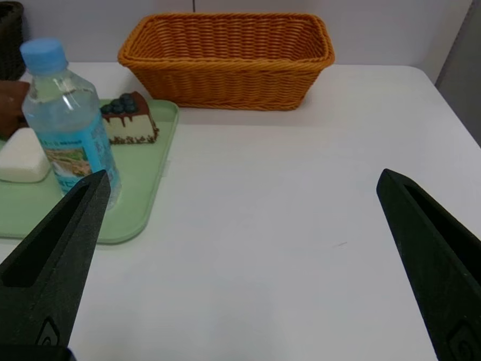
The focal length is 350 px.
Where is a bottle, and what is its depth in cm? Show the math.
Position in the image: (62, 113)
Opposite edges: (35, 133), (101, 116)
Span in pixels = sqrt((101 - 35)**2 + (133 - 116)**2) = 68 px
Real span ~ 5.8 cm
Distance from the camera = focal length * real span / span in pixels = 350 * 5.8 / 68 = 29.9 cm
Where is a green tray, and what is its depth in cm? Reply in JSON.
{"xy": [5, 207], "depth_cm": 39.0}
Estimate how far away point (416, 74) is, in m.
0.592
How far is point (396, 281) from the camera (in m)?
0.311
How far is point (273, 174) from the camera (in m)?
0.419
